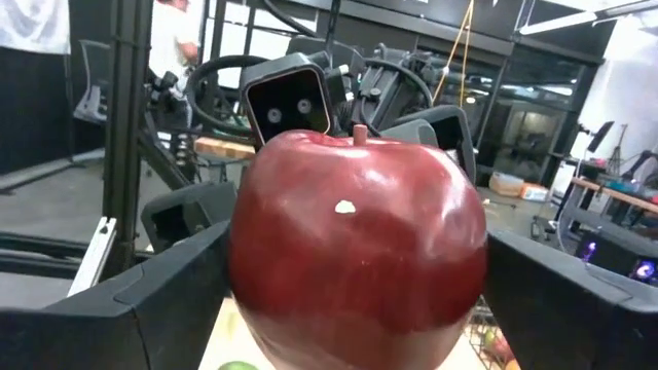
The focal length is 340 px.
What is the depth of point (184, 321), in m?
0.076
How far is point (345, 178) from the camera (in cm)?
8.1
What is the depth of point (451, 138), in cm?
19.7
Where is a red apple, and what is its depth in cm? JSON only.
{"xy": [357, 252], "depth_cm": 7.6}
